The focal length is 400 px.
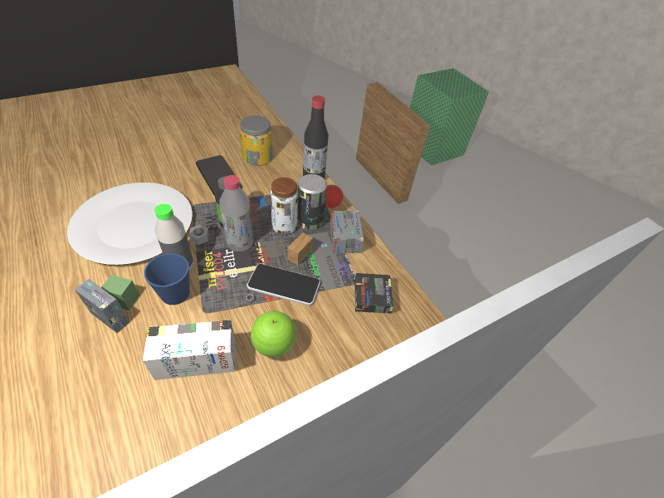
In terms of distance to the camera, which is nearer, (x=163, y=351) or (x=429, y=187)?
(x=163, y=351)

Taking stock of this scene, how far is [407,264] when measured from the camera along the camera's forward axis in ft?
7.012

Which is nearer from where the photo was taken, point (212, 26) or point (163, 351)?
point (163, 351)

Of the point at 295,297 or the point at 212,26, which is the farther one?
the point at 212,26

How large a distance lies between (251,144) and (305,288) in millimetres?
442

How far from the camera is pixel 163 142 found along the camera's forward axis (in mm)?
1136

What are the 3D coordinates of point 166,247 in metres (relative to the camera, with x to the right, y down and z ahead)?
(-0.321, -0.002, 0.774)

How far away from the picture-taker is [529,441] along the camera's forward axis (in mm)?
1582

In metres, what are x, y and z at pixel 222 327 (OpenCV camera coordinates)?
(-0.187, 0.134, 0.683)

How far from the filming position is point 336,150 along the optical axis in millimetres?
2766

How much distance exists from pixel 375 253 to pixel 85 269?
0.623 m

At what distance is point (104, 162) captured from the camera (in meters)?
1.058

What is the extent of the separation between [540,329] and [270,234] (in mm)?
616

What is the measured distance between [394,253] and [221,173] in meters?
1.313

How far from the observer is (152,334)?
664 millimetres

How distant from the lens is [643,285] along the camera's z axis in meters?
2.180

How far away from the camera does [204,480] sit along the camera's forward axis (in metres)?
0.243
